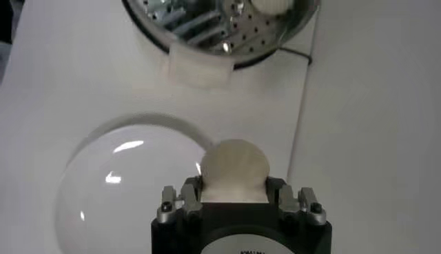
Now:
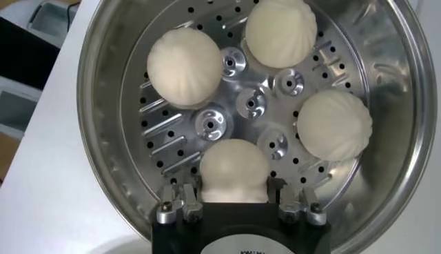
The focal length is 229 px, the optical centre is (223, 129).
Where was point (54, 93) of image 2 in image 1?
out of view
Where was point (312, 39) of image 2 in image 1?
out of view
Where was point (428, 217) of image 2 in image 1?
[346, 90]
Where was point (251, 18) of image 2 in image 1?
out of view
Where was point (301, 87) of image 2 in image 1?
out of view
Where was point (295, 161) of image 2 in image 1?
[249, 19]
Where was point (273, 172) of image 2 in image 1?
[235, 26]
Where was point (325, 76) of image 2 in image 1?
out of view
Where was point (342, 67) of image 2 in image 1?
out of view
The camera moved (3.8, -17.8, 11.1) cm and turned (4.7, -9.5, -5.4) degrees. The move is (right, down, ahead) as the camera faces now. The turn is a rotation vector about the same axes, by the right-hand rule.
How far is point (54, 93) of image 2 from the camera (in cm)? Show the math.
Same point in image 1: out of view, so can't triangulate
Depth by eye ≈ 37.7 cm
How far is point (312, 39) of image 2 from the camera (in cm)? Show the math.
Same point in image 1: out of view, so can't triangulate
Depth by eye ≈ 23.3 cm
